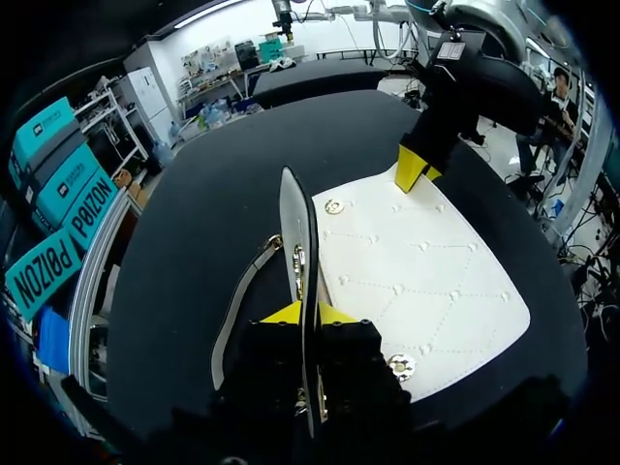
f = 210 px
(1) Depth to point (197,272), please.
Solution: 0.225m
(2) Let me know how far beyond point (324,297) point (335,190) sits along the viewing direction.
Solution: 0.058m
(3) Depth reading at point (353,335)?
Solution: 0.079m
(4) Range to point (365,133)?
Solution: 0.346m
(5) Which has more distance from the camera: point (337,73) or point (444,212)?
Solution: point (337,73)
